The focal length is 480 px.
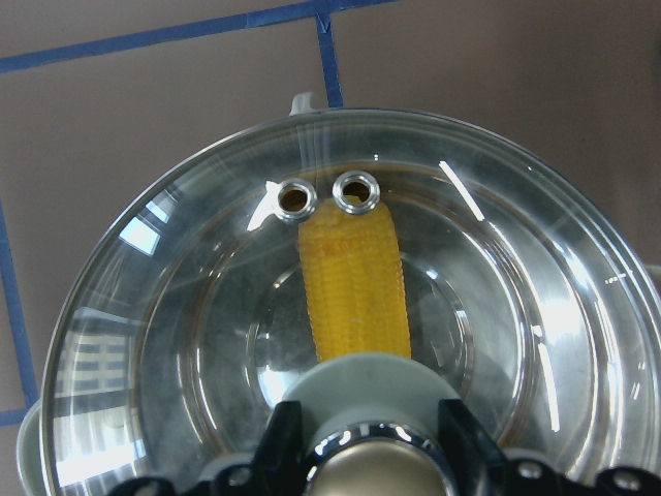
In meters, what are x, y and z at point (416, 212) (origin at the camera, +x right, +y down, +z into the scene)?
(0.041, -0.017, 0.247)

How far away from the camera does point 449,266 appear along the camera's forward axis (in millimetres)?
273

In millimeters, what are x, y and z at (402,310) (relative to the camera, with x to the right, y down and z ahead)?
(32, 33, 237)

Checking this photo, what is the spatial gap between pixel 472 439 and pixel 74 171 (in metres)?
0.31

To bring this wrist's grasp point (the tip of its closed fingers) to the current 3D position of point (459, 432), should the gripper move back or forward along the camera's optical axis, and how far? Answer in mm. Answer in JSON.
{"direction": "back", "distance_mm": 29}

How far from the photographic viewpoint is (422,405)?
6.00 inches

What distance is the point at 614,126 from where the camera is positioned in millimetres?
316

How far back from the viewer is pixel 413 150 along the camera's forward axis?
0.680ft

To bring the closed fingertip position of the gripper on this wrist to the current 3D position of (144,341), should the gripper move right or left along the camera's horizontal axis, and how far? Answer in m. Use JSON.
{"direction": "left", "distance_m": 0.097}

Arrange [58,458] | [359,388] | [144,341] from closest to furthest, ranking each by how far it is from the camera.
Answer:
[359,388], [58,458], [144,341]

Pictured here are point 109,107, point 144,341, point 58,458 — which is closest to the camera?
point 58,458

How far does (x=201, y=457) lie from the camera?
0.23 meters

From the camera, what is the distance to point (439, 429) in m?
0.15

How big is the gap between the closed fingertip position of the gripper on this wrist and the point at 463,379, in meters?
0.14

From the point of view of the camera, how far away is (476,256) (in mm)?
256

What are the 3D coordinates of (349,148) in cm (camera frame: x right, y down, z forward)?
(0.6, -4.2, 20.8)

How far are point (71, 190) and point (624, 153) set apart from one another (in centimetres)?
37.1

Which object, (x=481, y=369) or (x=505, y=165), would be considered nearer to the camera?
(x=505, y=165)

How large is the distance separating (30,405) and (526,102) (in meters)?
0.40

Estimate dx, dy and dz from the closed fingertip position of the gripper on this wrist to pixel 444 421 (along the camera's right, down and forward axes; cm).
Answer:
(2.2, -0.7, -1.6)

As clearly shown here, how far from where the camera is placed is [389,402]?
0.15m

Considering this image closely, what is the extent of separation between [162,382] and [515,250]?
0.18 metres

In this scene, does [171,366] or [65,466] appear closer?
[65,466]

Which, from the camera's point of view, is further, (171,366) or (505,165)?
(171,366)

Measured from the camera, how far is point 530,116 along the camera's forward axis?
0.32 metres

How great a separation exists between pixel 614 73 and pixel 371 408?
0.29 metres

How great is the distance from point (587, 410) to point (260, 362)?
17.3 centimetres
